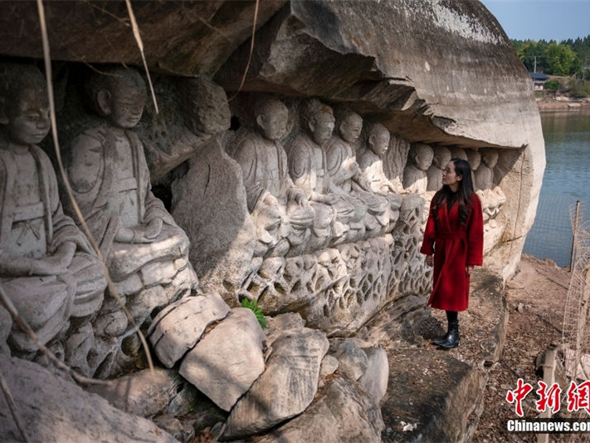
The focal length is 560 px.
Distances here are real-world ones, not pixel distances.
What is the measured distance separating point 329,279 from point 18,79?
2893 mm

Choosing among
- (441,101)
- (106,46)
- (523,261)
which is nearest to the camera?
(106,46)

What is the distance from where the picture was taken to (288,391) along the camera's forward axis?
294 cm

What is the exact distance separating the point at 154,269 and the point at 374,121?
312 centimetres

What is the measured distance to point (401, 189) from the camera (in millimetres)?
6244

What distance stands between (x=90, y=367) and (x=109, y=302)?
1.13 ft

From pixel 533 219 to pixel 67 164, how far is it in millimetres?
7173

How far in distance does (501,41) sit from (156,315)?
560cm

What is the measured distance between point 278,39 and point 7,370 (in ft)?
7.28

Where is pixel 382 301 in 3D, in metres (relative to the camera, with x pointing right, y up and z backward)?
(0.88, -0.80, -5.58)

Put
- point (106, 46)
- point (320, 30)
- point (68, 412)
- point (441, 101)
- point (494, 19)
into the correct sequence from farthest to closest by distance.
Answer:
point (494, 19)
point (441, 101)
point (320, 30)
point (106, 46)
point (68, 412)

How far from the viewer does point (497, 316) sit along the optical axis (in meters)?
6.11

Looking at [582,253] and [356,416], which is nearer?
[356,416]

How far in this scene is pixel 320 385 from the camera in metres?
3.17

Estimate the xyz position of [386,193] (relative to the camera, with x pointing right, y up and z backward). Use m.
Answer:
(0.94, 0.29, -5.74)

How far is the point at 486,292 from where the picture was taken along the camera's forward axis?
22.3 feet

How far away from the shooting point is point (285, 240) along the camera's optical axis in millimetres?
4192

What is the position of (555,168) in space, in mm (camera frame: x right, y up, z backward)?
(7782, 1585, -16537)

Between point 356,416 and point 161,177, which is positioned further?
point 161,177

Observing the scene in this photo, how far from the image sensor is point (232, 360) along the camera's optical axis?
2957 mm

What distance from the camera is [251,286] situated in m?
4.05

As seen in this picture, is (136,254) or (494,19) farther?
(494,19)

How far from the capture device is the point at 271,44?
3266 mm
